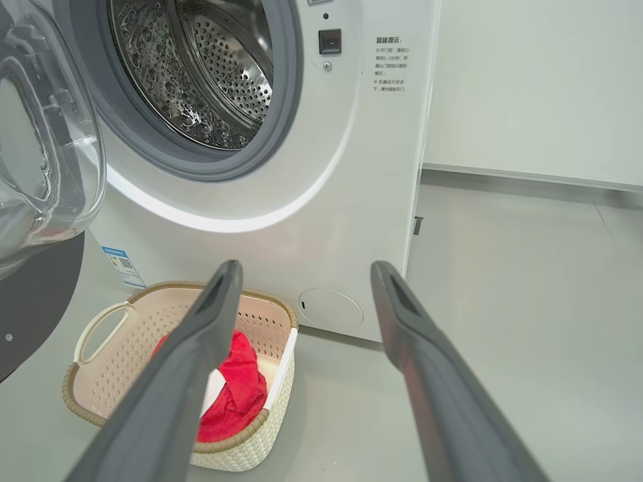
Where along the depth axis is pixel 162,156, counting from the camera, in cm?
44.7

Camera-wise, the grey seal at 287,114 or the steel drum at 213,73, which is closer?
grey seal

Between the blue label at 120,264 and pixel 615,177, which is at greater depth?
pixel 615,177

What's the 3D distance the steel drum at 213,73 to the grey seal at 287,114, in cm?
47.1

Check if pixel 542,449 is closer to camera than pixel 222,114. (yes/no)
Yes

Work out whether pixel 298,61 or pixel 195,109 is the more distant one.
pixel 195,109

What is the true 3D distance from the blue label at 120,264 to pixel 275,339, in cm?
36.6

Report the depth value at pixel 275,339. [cm]
49.5

